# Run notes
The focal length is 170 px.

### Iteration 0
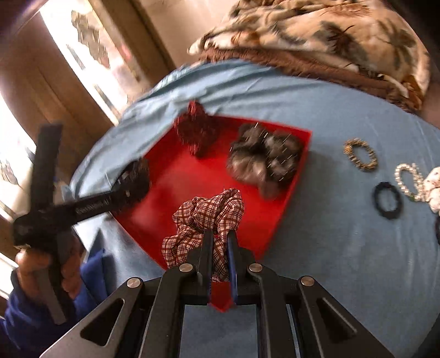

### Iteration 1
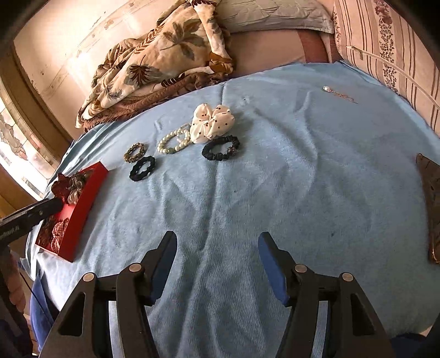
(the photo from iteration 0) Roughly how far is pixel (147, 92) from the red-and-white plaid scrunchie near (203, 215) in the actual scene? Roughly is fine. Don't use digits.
one hundred twelve centimetres
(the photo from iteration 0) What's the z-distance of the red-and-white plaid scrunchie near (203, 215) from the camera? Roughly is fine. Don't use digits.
thirteen centimetres
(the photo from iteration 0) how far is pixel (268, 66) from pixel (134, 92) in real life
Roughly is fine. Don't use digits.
eighty-five centimetres
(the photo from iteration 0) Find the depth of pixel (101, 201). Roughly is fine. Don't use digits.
twelve centimetres
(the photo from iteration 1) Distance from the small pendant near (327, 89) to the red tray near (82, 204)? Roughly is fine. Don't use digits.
fifty-seven centimetres
